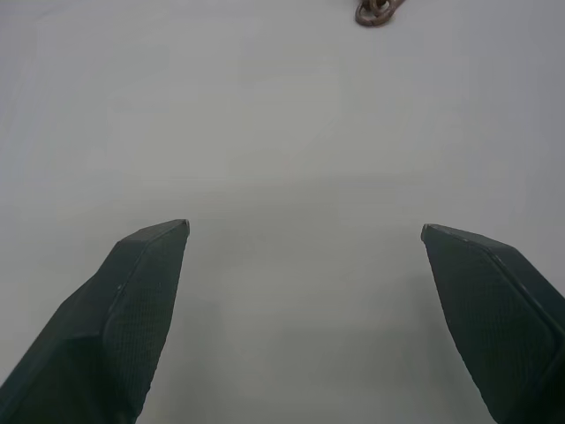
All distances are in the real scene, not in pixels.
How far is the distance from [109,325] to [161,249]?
0.083 feet

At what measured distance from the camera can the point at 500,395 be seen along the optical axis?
2.59 inches

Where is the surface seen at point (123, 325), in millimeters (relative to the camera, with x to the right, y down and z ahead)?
(-28, 20, 61)

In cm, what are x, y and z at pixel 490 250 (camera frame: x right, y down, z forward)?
(4.4, 0.8, 7.2)

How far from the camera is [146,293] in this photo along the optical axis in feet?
0.229

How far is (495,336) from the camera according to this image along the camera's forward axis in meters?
0.068

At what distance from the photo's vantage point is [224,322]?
0.095 m

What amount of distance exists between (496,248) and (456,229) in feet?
0.106

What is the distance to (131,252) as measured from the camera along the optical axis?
7.0 centimetres

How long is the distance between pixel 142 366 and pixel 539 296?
7.5cm

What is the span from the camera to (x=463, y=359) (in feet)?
0.254

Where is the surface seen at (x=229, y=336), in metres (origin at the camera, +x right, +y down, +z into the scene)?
(-0.014, 0.033, 0.093)

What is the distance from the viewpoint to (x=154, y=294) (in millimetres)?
74

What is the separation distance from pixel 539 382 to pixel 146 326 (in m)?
0.072

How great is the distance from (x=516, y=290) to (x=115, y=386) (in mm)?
73

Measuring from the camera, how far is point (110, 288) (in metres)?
0.061

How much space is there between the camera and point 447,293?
86 mm
